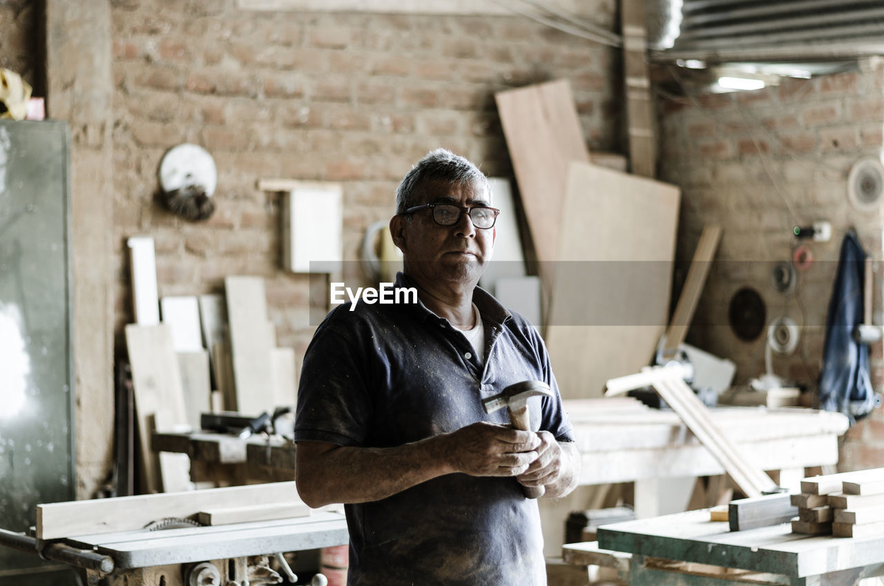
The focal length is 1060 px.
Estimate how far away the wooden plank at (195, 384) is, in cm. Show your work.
Edge pixels: (191, 351), (198, 429)
Physical size: about 38.2 cm
Size in the image = sqrt((198 - 191)^2 + (429 - 351)^2) = 78 px
Depth = focal length * physical size / size in the image = 1060 * 38.2 / 78 = 519.1 cm
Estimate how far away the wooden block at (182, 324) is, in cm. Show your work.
Edge pixels: (178, 296), (184, 351)
Physical size: about 27.4 cm
Size in the image = sqrt((184 - 178)^2 + (351 - 296)^2) = 55 px
Depth = focal length * physical size / size in the image = 1060 * 27.4 / 55 = 528.1 cm
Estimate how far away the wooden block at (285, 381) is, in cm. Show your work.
Edge pixels: (282, 347), (286, 406)
Physical size: about 30.1 cm
Size in the image = sqrt((286 - 282)^2 + (406 - 347)^2) = 59 px
Depth = focal length * physical size / size in the image = 1060 * 30.1 / 59 = 540.8 cm
